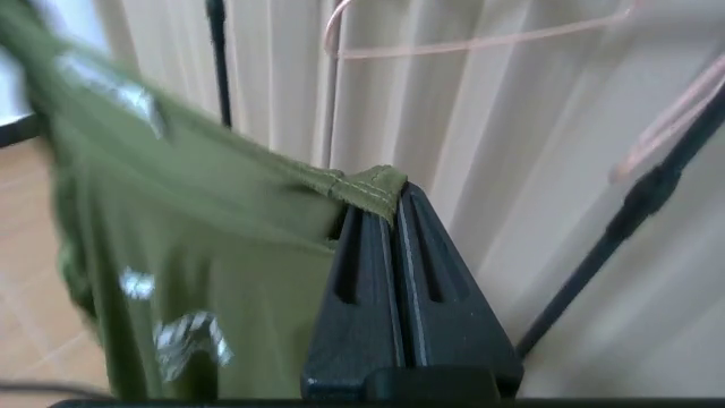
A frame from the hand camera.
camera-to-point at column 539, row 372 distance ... 104 cm
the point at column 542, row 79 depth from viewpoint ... 63 cm
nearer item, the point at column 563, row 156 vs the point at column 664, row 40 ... the point at column 664, row 40
